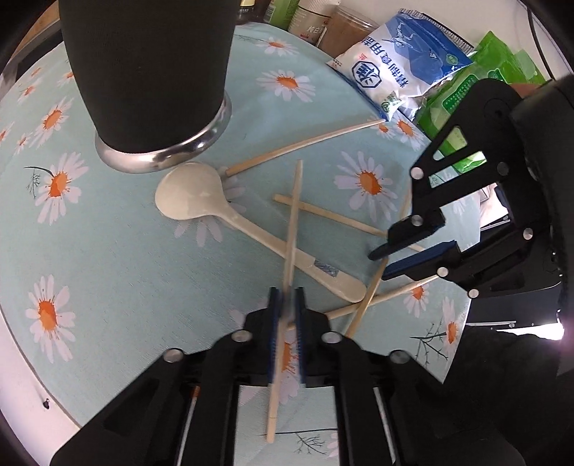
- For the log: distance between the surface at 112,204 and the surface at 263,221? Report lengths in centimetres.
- 10.4 cm.
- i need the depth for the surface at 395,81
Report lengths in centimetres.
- 19.9 cm.
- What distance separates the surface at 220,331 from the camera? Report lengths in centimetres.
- 11.3 cm.
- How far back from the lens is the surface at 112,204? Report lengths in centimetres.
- 11.0 cm.
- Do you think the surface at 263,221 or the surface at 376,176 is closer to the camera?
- The surface at 263,221.
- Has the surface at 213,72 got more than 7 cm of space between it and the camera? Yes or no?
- Yes.
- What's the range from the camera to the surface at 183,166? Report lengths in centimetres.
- 12.1 cm.
